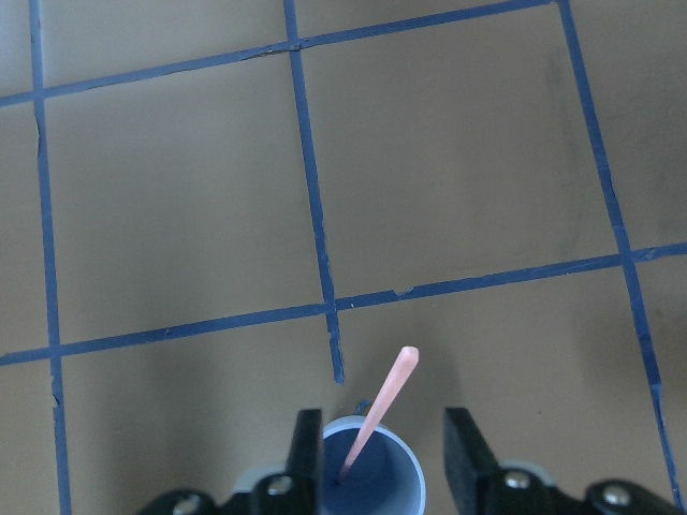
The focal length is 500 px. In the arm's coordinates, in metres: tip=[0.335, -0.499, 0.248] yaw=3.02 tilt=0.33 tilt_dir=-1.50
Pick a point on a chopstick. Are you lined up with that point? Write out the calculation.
Chopstick: pixel (382, 407)
Where the gripper would land: (383, 411)
Error right in the picture ≈ 0.000 m
Error up in the picture ≈ 0.001 m
Picture right, in the arm's axes = (cos(yaw), sin(yaw)) = (cos(3.02), sin(3.02)) = (-0.993, 0.121)
Picture up, in the arm's axes = (-sin(yaw), cos(yaw)) = (-0.121, -0.993)
Move = error right * picture right + error up * picture up = 0.000 * (-0.993, 0.121) + 0.001 * (-0.121, -0.993) = (0.000, -0.001) m
Goal = tip + move = (0.335, -0.499) + (0.000, -0.001) = (0.335, -0.500) m
Length of the move = sqrt(0.000^2 + (-0.001)^2) = 0.001 m
Lined up (within 0.02 m)? 0.001 < 0.02, so yes
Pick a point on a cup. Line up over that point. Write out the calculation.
Cup: pixel (370, 483)
Where the gripper would land: (383, 411)
Error right in the picture ≈ -0.013 m
Error up in the picture ≈ -0.066 m
Picture right, in the arm's axes = (cos(yaw), sin(yaw)) = (cos(3.02), sin(3.02)) = (-0.993, 0.121)
Picture up, in the arm's axes = (-sin(yaw), cos(yaw)) = (-0.121, -0.993)
Move = error right * picture right + error up * picture up = -0.013 * (-0.993, 0.121) + (-0.066) * (-0.121, -0.993) = (0.021, 0.064) m
Goal = tip + move = (0.335, -0.499) + (0.021, 0.064) = (0.356, -0.435) m
Length of the move = sqrt(0.021^2 + 0.064^2) = 0.067 m
Lined up already (within 0.02 m)? 0.067 >= 0.02, so no
